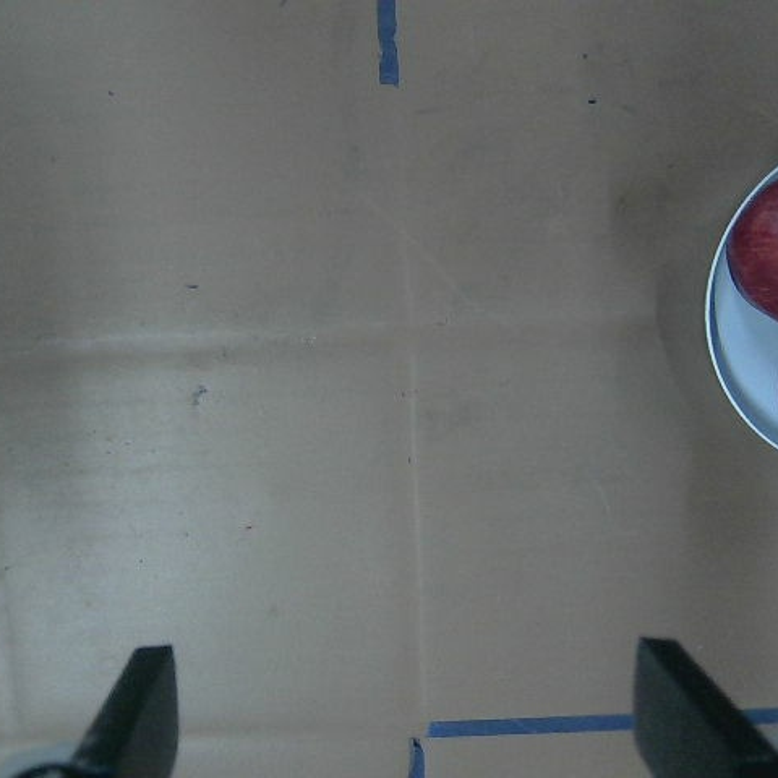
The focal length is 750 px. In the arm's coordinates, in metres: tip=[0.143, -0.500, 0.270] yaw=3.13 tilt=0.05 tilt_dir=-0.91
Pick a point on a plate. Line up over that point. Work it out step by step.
Plate: at (751, 344)
Spot straight below the gripper: (383, 466)
Error right in the picture ≈ 0.199 m
Error up in the picture ≈ 0.066 m
Picture right, in the arm's axes = (cos(yaw), sin(yaw)) = (cos(3.13), sin(3.13)) = (-1.000, 0.012)
Picture up, in the arm's axes = (-sin(yaw), cos(yaw)) = (-0.012, -1.000)
Move = error right × picture right + error up × picture up = 0.199 × (-1.000, 0.012) + 0.066 × (-0.012, -1.000) = (-0.200, -0.064) m
New position = tip + move = (0.143, -0.500) + (-0.200, -0.064) = (-0.057, -0.564) m
Distance to move = √((-0.200)² + (-0.064)²) = 0.210 m
Already lined up (within 0.02 m)? 0.210 ≥ 0.02, so no
